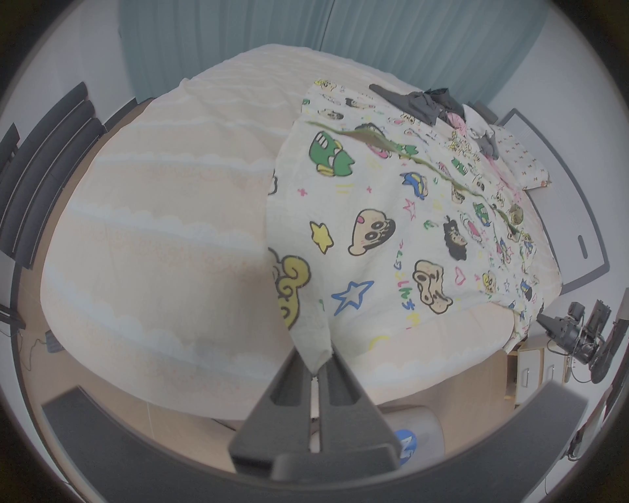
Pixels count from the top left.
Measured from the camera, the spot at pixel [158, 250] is 9.4 centimetres away.
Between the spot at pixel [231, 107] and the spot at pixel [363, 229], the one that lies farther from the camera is the spot at pixel [231, 107].
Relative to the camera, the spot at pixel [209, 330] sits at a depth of 8.6 centimetres.
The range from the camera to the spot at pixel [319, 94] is 24.3 centimetres.
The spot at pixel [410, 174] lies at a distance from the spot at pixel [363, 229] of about 12.4 centimetres.
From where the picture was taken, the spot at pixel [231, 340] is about 8.8 centimetres away.
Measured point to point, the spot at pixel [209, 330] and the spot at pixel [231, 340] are 1.5 centimetres apart.
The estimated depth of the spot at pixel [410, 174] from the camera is 18.2 centimetres.
